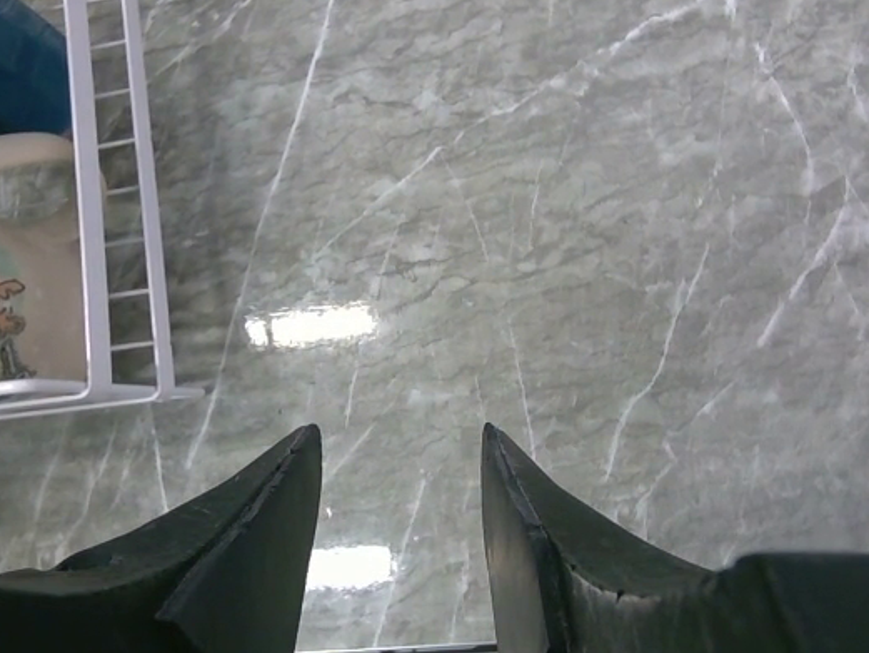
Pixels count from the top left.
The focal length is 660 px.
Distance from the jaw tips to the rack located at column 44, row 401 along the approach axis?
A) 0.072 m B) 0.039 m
A) 0.072 m

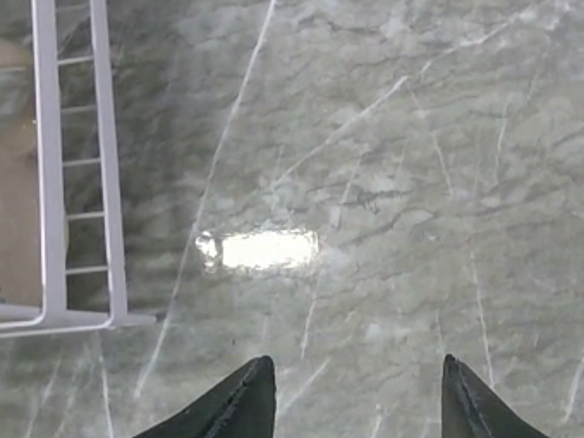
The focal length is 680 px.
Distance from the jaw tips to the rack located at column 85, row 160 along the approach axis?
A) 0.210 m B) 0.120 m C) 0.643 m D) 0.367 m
A) 0.210 m

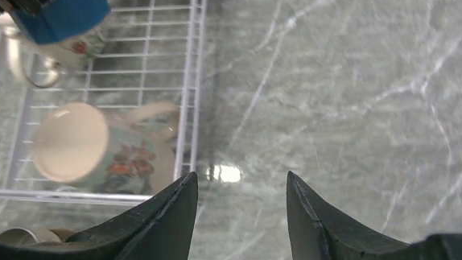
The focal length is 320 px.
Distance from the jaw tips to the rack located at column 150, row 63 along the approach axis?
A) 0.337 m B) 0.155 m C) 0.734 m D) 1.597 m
A) 0.337 m

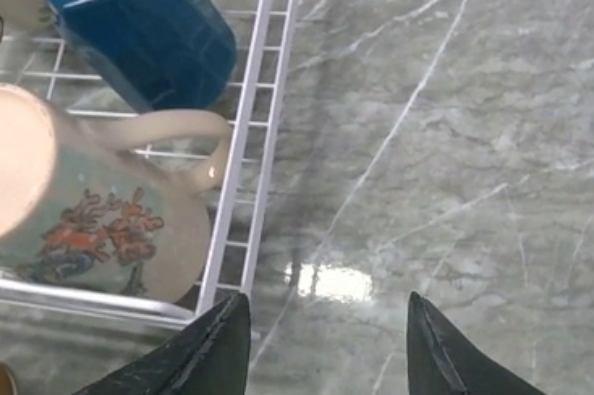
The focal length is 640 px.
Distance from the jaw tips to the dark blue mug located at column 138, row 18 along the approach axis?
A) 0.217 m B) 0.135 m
A) 0.217 m

